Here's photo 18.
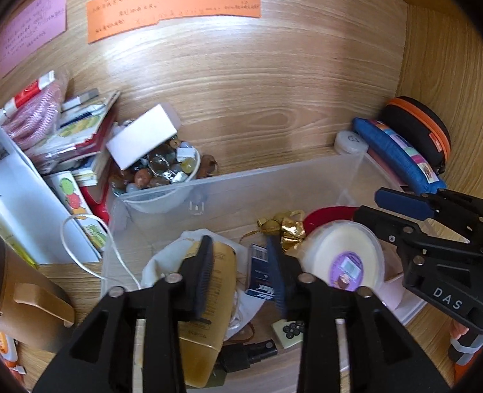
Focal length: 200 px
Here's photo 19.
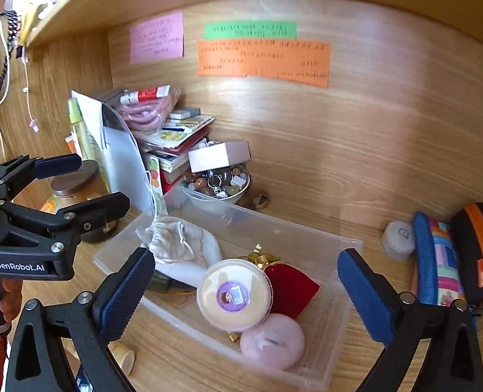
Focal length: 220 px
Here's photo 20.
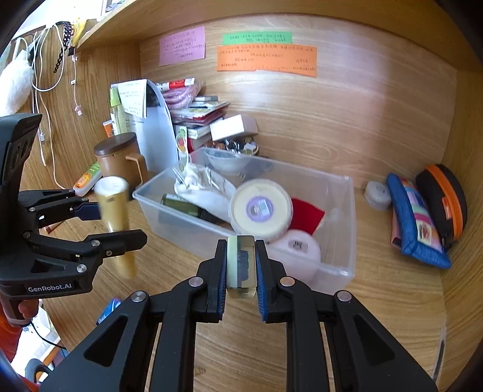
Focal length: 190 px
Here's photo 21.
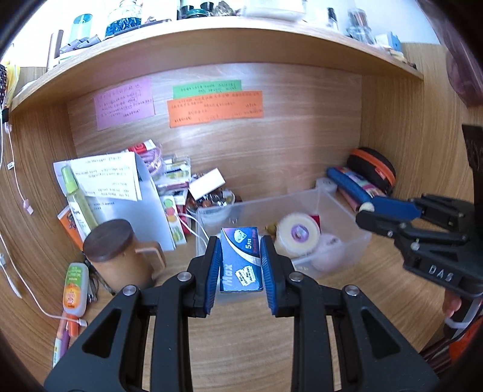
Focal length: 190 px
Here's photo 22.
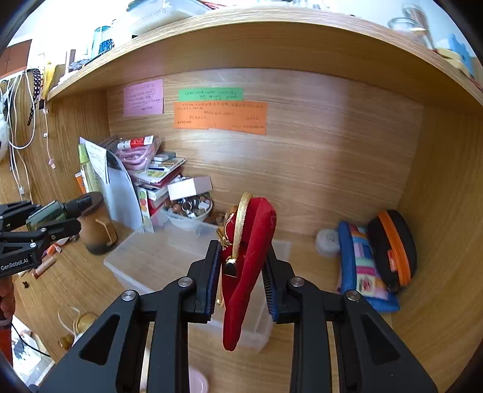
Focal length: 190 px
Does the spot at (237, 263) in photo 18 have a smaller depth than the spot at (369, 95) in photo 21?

yes

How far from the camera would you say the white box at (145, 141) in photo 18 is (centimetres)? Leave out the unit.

16.7

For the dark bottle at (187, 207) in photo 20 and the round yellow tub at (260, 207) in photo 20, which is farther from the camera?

dark bottle

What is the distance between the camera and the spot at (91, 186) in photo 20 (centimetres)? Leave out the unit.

33.1

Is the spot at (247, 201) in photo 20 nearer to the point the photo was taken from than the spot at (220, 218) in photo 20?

yes

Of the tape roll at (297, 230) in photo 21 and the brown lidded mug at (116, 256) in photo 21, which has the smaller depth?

brown lidded mug

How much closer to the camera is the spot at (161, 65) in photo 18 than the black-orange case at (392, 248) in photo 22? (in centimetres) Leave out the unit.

3.4

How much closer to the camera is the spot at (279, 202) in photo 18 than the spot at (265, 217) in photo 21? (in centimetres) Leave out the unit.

16.4

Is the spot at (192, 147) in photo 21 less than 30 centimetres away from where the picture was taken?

no

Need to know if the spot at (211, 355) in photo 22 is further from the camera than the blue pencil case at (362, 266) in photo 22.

no

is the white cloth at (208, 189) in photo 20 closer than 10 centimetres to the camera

no

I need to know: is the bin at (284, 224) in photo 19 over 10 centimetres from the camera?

yes

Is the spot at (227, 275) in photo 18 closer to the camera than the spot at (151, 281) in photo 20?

yes

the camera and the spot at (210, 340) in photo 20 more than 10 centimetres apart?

yes

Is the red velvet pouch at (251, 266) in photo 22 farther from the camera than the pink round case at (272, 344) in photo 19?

no

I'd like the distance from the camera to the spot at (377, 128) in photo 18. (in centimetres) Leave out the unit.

26.3

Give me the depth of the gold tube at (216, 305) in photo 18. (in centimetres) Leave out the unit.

9.7

